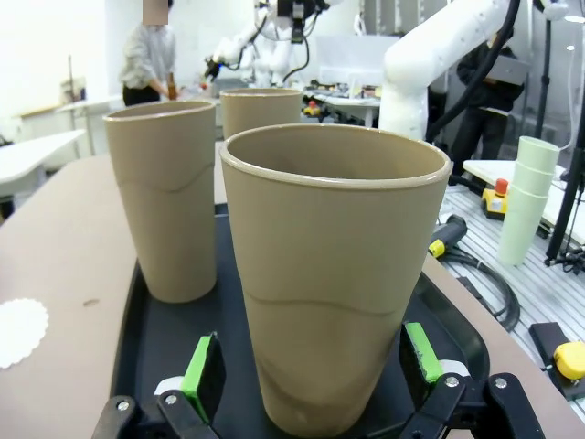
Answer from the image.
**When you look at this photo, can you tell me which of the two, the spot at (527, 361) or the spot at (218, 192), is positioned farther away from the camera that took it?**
The spot at (218, 192).

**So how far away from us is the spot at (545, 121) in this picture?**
219.3 centimeters.

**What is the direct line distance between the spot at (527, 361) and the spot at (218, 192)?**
45.1 centimeters.

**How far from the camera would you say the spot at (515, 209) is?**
53.5 centimeters.

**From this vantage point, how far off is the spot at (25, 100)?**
342.1 centimeters.

